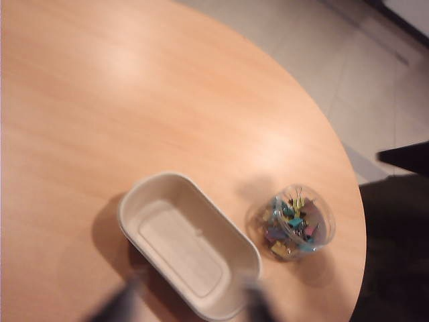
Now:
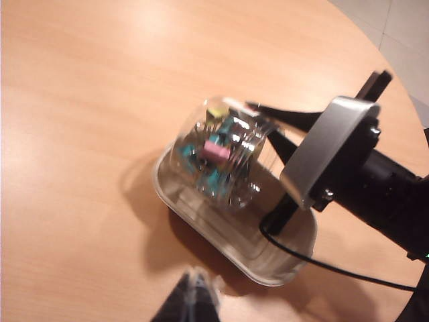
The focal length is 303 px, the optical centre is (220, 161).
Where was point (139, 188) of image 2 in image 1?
[101, 223]
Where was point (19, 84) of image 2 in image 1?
out of view
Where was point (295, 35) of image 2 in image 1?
[254, 95]
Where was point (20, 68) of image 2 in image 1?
out of view
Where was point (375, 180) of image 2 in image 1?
moved
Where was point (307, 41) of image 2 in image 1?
[264, 102]
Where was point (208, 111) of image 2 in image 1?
moved
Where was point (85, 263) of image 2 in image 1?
[40, 293]
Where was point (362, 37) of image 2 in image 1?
[311, 103]
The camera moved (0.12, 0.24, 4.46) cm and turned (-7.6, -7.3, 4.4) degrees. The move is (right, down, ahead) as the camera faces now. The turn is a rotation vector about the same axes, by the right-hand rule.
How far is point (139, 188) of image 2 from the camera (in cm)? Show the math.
Same point in image 1: (101, 223)
Lens distortion: small
With the camera's turn undone = (101, 223) rotated by (7.6, 7.3, -4.4) degrees = (149, 187)
Shift in x = 149 - 139 = 10 px
Pixels from centre = 149 - 220 = -71 px
Depth = (focal length × move right - pixels from centre × move ahead) / shift = (303 × 0.12 - (-71) × 4.46) / 10 = (36.36 - (-316.66)) / 10 = 353.02 / 10 = 35.3 cm
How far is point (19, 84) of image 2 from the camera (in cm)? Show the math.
Same point in image 1: out of view, so can't triangulate
Depth ≈ 37.6 cm
